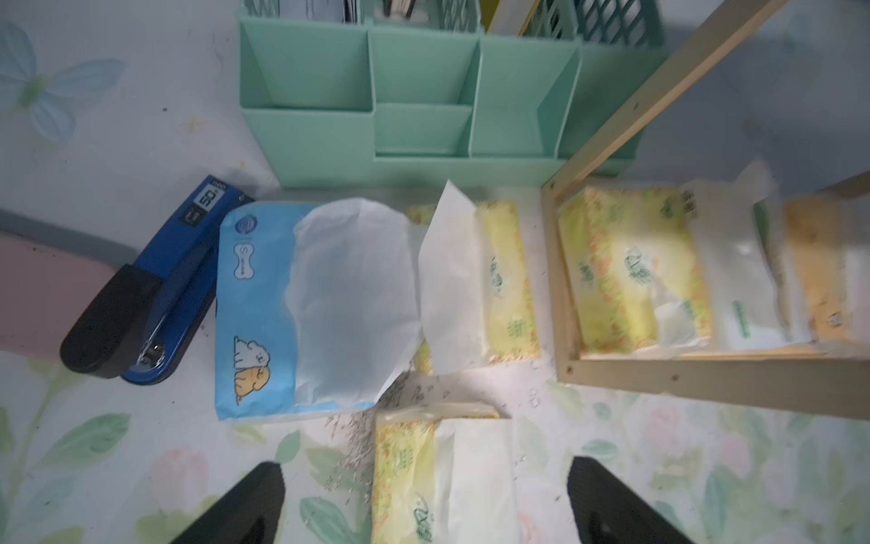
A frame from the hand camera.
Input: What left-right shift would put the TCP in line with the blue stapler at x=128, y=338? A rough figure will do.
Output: 18 cm left
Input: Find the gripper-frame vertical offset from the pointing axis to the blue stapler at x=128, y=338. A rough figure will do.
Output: 2 cm down
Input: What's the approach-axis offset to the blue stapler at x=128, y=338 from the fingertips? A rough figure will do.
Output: approx. 9 cm
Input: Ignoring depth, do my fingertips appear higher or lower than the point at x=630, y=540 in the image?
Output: higher
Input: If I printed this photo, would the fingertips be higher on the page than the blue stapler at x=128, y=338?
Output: no
